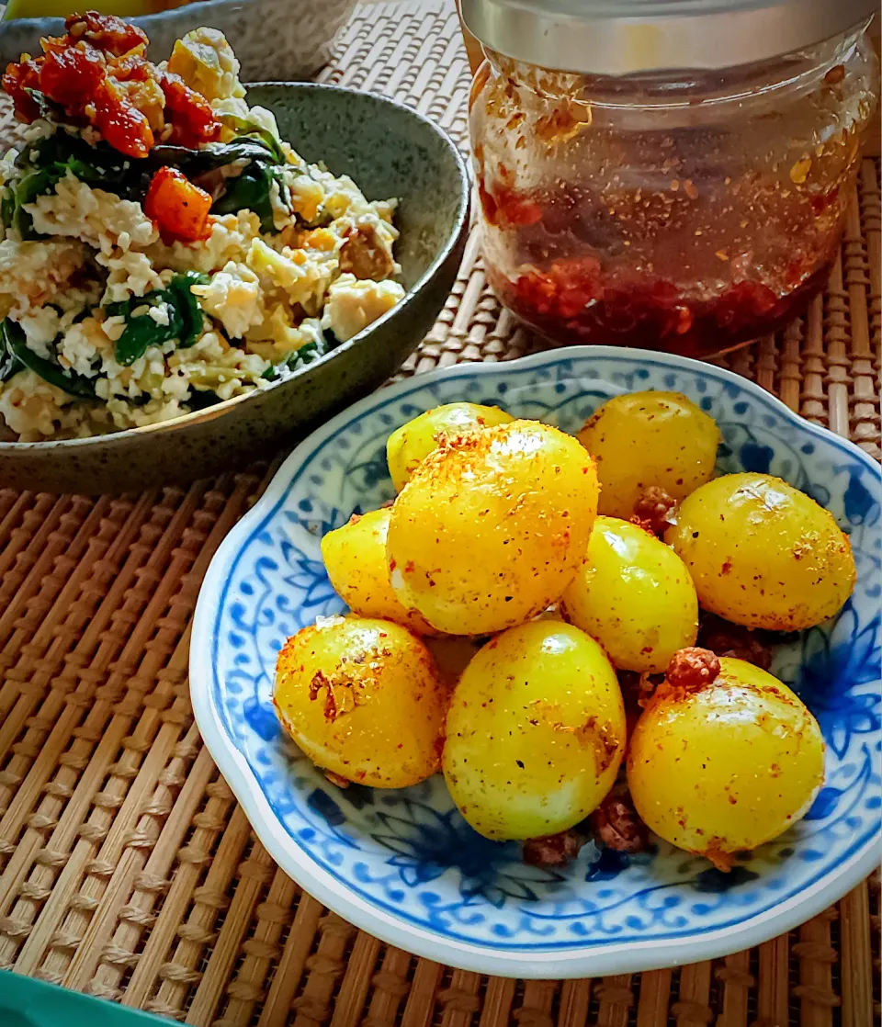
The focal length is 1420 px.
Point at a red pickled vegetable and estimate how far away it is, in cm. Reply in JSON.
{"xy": [177, 206], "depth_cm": 19.3}
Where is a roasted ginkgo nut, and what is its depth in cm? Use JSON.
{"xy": [534, 732], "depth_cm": 14.6}
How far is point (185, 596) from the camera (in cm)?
18.6
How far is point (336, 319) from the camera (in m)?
0.196
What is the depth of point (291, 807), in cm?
15.3
